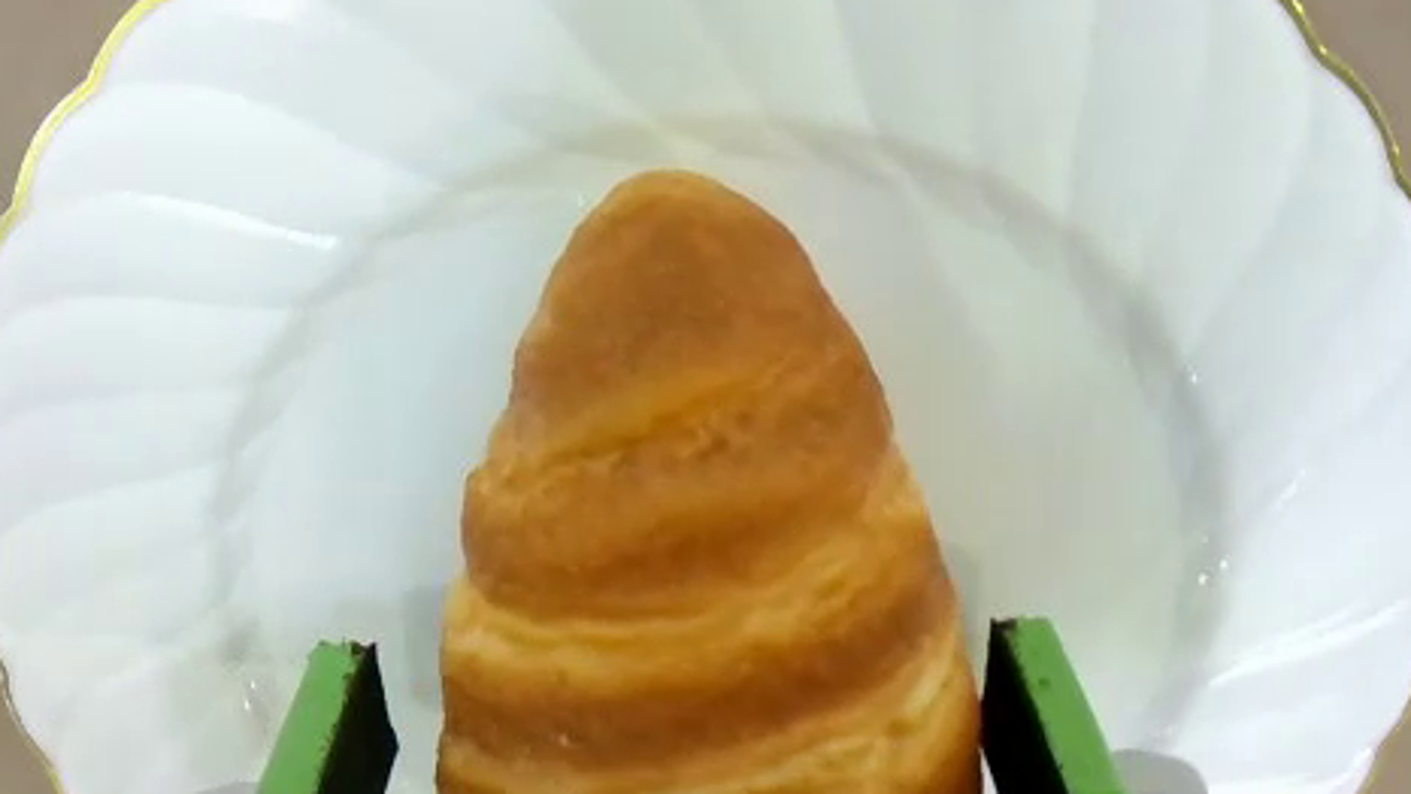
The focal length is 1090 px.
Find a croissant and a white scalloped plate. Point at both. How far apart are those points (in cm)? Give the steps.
Croissant: pixel (703, 610), depth ≈ 10.6 cm
White scalloped plate: pixel (1115, 159), depth ≈ 11.5 cm
Gap across the image ≈ 6.8 cm
Depth gap = 11.5 - 10.6 = 0.9 cm
Distance = sqrt(gap across the image^2 + depth gap^2) = sqrt(6.8^2 + 0.9^2) = 6.9 cm
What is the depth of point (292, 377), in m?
0.135
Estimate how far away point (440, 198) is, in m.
0.125
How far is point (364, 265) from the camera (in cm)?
12.9
